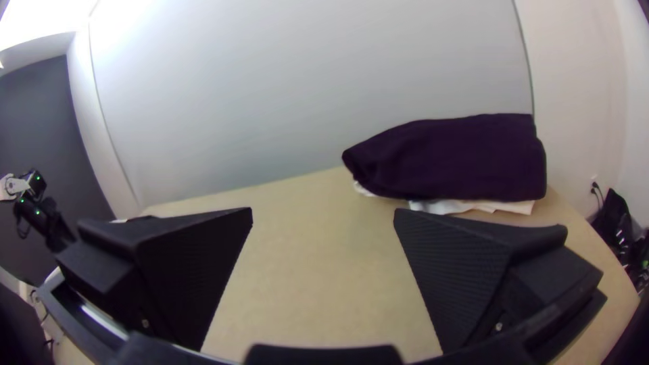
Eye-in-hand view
estimated depth of the spot at pixel (282, 130):
70.4 cm.
the spot at pixel (174, 124) range from camera:
77.5 cm.
the spot at pixel (428, 223) depth value:
7.5 cm.
depth at the spot at pixel (176, 128):
77.9 cm.
camera depth of the spot at pixel (388, 175):
32.4 cm.
sensor-to-spot at pixel (246, 254) distance:
34.6 cm.
depth reading for the spot at pixel (313, 306):
22.0 cm.
